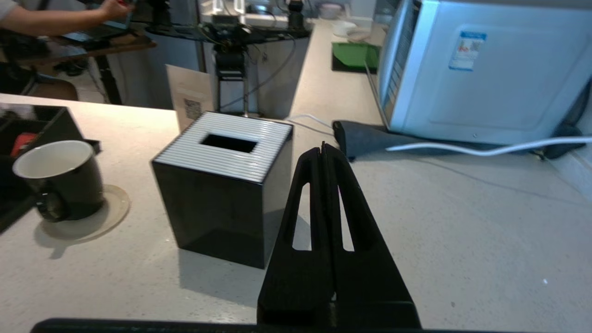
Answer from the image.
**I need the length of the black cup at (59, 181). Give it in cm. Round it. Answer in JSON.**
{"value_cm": 12}

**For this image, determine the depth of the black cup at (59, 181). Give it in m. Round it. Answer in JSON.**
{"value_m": 0.38}

